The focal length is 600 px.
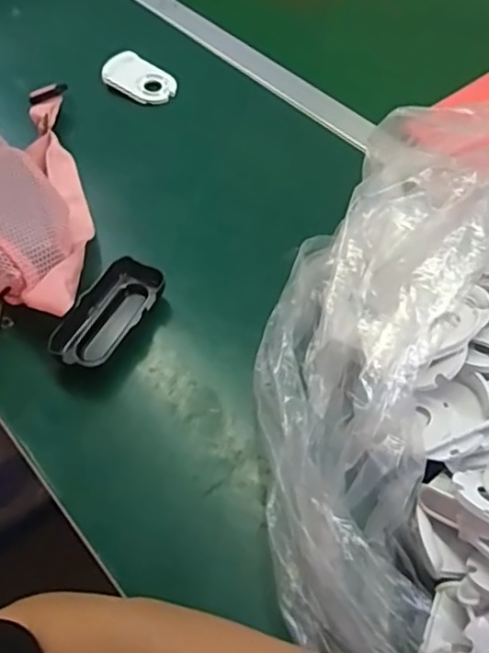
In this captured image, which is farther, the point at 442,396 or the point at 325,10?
the point at 325,10

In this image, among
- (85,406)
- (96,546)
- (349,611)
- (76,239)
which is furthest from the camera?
(76,239)

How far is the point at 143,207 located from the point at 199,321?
0.504ft

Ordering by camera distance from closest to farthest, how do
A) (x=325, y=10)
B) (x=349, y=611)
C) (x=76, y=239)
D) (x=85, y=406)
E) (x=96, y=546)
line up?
(x=349, y=611)
(x=96, y=546)
(x=85, y=406)
(x=76, y=239)
(x=325, y=10)

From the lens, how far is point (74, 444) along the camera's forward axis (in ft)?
1.465

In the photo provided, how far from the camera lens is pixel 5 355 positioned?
0.491 m

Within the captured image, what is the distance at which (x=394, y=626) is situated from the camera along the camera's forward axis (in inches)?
14.78

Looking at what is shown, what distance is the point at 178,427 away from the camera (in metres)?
0.457

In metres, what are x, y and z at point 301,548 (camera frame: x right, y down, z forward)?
(0.035, 0.136, 0.374)

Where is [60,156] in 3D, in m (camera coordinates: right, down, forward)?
(-0.184, -0.170, 0.600)

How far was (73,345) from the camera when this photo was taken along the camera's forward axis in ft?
1.595

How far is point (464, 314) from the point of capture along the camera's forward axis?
0.426 metres

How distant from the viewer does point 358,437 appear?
380 millimetres

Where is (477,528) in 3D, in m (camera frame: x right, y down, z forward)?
(0.140, 0.121, 0.366)

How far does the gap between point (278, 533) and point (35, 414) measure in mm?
207

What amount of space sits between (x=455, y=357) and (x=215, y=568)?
21.5 centimetres

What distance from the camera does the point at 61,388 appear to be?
0.473 meters

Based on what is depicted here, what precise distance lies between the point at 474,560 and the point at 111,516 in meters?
0.234

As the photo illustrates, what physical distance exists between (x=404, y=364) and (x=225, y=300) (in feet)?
0.675

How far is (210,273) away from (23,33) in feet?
1.513

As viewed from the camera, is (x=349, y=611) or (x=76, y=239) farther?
(x=76, y=239)

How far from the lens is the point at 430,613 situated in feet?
1.205

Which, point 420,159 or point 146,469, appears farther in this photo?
point 420,159
